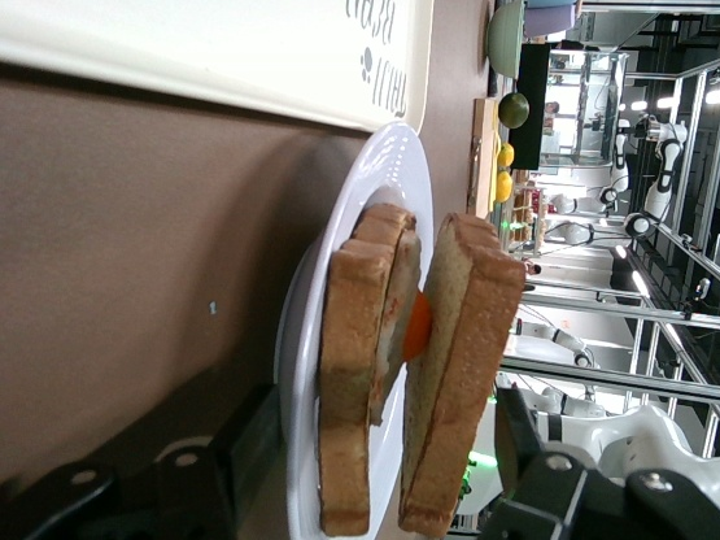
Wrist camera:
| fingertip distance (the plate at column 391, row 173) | 12.5 centimetres |
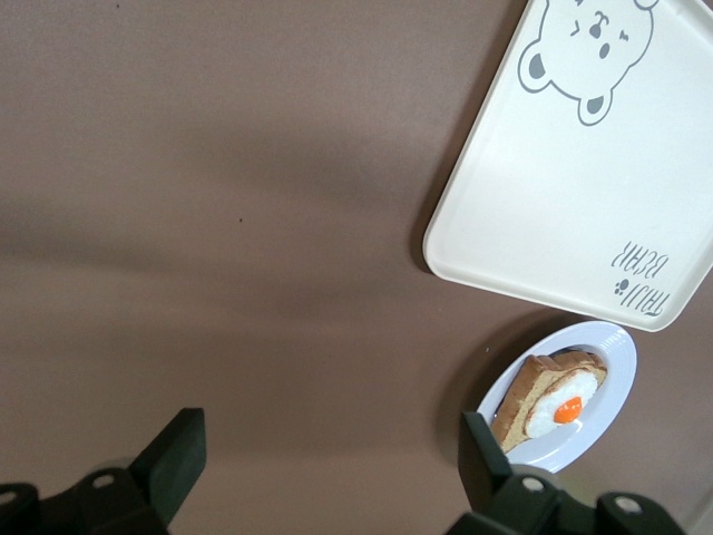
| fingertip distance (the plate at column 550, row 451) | 43.4 centimetres |
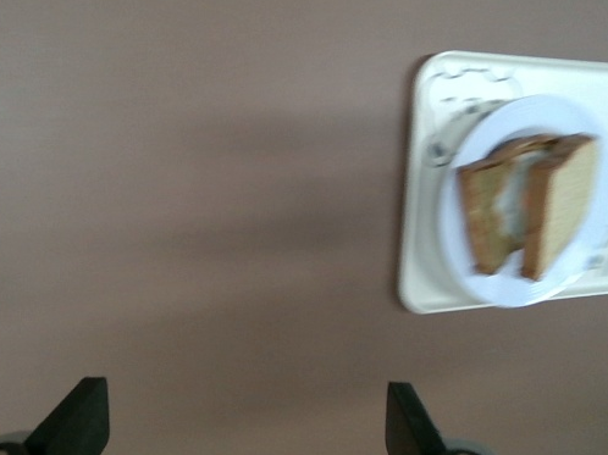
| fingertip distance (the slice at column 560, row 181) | 37.1 centimetres |
